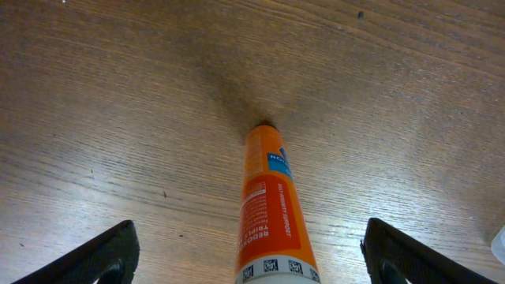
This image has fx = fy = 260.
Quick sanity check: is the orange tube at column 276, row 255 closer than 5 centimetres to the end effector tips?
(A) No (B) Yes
B
